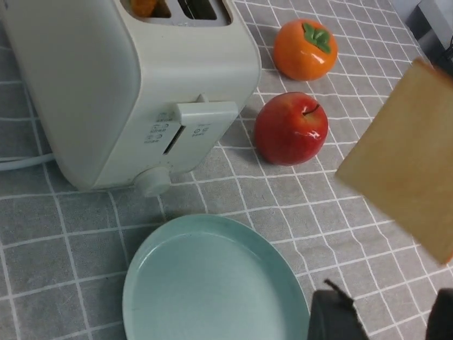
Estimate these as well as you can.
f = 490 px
<question>Depth to the orange persimmon near column 304, row 48, please. Measure in cm.</question>
<answer>61.4 cm</answer>
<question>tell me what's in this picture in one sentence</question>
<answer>a pale toaster, a light green plate, a red apple, an orange persimmon and a flat brown square are on or above a grey surface with a white grid, with dark gripper tips at the bottom right.</answer>
<question>How about the red apple near column 290, row 127, does it exceed 4 cm across? (Y/N)</question>
<answer>Y</answer>
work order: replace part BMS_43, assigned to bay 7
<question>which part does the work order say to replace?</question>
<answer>BMS_43</answer>
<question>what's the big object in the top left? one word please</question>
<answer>toaster</answer>
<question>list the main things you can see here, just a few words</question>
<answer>toaster, plate, apple, persimmon, flat brown square</answer>
